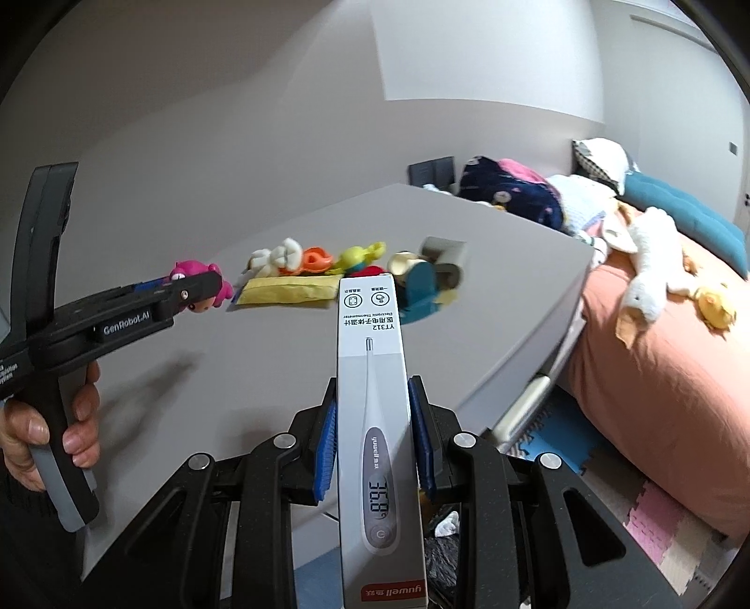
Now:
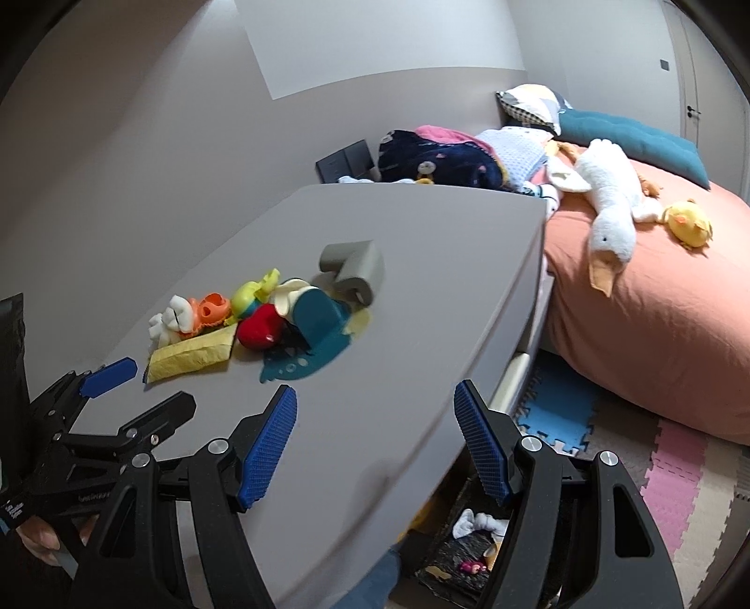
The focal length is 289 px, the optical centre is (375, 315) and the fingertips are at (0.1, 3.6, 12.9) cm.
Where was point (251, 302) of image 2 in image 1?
[360, 262]
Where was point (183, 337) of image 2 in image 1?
[283, 274]
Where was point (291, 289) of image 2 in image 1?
[408, 258]
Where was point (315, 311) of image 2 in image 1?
[420, 279]
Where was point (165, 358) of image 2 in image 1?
[266, 286]
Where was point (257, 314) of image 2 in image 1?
[364, 272]
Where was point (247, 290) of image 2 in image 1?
[357, 252]
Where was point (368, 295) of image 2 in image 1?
[456, 281]
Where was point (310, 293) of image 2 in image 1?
[421, 265]
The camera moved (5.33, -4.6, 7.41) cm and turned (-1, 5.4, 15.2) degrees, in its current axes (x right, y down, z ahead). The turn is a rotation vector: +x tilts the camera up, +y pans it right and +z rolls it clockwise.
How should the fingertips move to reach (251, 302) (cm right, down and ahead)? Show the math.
In image 1: (360, 262)
Lens distortion: too large to triangulate
Depth ≈ 26.1 cm
Right of the camera ≈ -11.9 cm
Down from the camera ≈ -1.2 cm
Offset = (right, down, depth) - fingertips = (-11.9, -1.2, 26.1) - (0.1, 3.6, 12.9) = (-12.0, -4.8, 13.2) cm
Is that point where the fingertips would close? no
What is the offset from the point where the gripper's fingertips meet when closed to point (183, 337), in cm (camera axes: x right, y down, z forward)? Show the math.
In image 1: (283, 274)
Lens distortion: too large to triangulate
Depth ≈ 27.4 cm
Right of the camera ≈ -21.8 cm
Down from the camera ≈ 2.5 cm
Offset = (right, down, depth) - fingertips = (-21.8, 2.5, 27.4) - (0.1, 3.6, 12.9) = (-21.9, -1.1, 14.5) cm
Is that point where the fingertips would close? no
